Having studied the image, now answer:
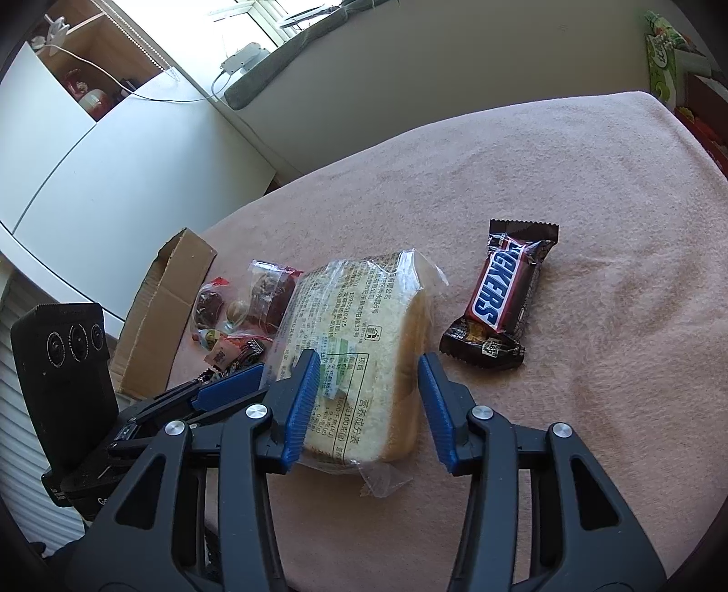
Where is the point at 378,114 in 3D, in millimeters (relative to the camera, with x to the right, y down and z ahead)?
(32, -421, 590)

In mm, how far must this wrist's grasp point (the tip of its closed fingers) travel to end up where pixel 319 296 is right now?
42

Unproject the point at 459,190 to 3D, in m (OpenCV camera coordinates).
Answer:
(0.069, -0.070, 0.188)

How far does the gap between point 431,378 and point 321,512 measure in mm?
107

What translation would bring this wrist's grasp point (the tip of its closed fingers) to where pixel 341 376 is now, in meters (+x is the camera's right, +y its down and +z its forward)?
(-0.011, 0.000, -0.019)

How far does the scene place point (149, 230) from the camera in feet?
1.516

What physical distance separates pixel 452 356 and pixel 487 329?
0.021 metres

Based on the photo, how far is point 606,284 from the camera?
3.99 inches

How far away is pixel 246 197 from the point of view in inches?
28.09

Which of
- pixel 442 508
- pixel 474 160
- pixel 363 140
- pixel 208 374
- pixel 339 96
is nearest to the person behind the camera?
pixel 442 508

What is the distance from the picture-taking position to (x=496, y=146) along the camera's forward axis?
18.9cm

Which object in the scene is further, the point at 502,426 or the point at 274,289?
the point at 274,289

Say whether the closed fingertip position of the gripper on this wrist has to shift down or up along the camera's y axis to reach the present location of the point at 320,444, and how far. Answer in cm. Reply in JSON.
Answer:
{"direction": "down", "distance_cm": 2.7}

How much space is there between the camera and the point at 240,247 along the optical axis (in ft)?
1.104

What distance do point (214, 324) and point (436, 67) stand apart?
64.4 centimetres

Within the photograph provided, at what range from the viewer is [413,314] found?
0.377 ft

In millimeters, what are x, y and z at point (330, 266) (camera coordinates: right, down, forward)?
(-19, -11, 150)

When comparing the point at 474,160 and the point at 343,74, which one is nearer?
the point at 474,160

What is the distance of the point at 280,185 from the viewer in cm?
85.0

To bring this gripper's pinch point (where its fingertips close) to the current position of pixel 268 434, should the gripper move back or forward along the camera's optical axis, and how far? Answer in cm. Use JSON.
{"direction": "back", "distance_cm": 5.9}

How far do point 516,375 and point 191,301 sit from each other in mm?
384

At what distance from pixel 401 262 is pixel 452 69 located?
599 mm

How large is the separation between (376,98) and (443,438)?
0.688m

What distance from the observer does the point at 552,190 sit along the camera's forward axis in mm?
145

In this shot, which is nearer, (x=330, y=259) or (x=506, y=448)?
(x=506, y=448)

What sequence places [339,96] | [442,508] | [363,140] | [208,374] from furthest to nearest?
[363,140] > [339,96] > [208,374] > [442,508]

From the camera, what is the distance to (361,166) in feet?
0.912
